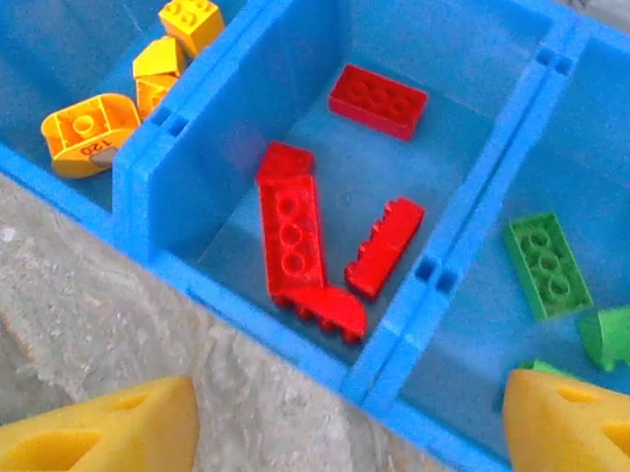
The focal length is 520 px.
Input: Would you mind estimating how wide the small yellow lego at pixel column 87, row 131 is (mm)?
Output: About 62 millimetres across.
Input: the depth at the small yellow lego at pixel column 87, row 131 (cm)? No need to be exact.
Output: I'd say 34 centimetres.
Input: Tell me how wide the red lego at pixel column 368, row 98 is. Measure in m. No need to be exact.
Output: Just about 0.04 metres.
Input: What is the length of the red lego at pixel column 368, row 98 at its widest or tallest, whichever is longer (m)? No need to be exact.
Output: 0.06 metres, roughly.
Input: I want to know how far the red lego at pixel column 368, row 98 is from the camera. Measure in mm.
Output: Roughly 367 millimetres from the viewpoint.
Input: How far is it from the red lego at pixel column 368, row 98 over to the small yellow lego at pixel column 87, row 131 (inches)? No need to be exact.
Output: Roughly 8 inches in a straight line.
